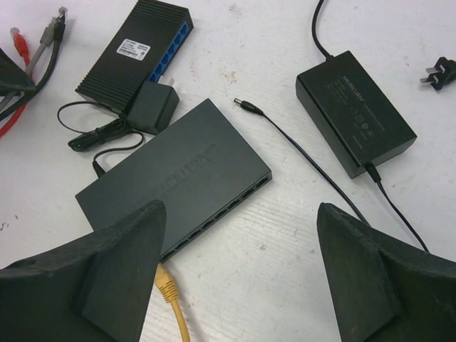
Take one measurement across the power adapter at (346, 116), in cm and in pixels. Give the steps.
Actual span ~ 6.3 cm
Endpoints: (321, 133), (382, 92)
Span in pixels = sqrt((382 - 321)**2 + (133 - 92)**2) = 73 px
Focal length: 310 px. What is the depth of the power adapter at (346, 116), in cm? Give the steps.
Distance = focal length * actual span / span in pixels = 310 * 6.3 / 73 = 26.8 cm
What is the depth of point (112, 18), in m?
0.395
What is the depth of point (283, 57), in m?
0.342
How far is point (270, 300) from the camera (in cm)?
26.0
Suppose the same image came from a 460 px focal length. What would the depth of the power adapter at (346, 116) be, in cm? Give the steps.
Distance = focal length * actual span / span in pixels = 460 * 6.3 / 73 = 39.7 cm
